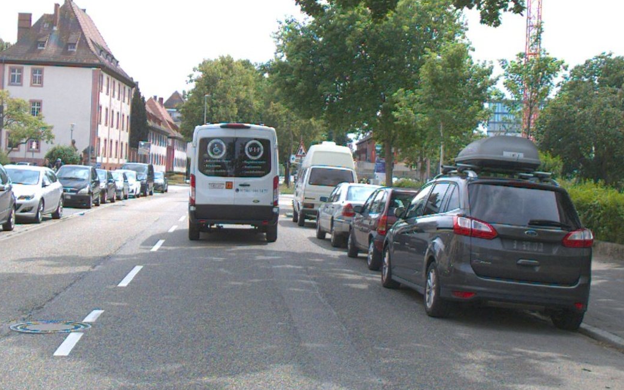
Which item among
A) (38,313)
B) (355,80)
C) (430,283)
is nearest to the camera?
(38,313)

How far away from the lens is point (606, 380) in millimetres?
8248

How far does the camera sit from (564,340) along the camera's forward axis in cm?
1039

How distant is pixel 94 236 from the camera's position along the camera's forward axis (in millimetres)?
22335

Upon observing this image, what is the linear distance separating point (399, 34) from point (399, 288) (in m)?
29.7

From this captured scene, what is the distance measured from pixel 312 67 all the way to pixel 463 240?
106 ft

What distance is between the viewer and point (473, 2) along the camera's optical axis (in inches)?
792

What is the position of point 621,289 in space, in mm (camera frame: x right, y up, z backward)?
(4713, -1382, -15142)

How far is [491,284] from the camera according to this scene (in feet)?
35.4

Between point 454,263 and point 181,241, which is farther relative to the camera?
point 181,241

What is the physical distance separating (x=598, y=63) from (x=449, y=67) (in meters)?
37.2

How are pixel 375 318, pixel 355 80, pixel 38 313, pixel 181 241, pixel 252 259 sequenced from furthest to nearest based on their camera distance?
pixel 355 80, pixel 181 241, pixel 252 259, pixel 375 318, pixel 38 313

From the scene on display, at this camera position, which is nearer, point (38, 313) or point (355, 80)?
point (38, 313)

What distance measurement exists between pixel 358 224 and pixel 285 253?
1.53m

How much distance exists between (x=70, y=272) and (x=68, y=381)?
7632mm

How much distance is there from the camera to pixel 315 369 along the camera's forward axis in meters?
7.54

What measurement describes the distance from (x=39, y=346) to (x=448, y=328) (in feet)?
14.5

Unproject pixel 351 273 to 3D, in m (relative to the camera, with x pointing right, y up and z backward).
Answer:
(0.62, -1.20, -15.54)

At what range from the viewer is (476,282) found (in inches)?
425

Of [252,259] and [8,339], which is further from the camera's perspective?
[252,259]

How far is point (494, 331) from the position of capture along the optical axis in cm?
1056

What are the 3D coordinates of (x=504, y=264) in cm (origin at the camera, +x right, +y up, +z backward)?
(212, -73, -1083)

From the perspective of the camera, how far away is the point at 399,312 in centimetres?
1129
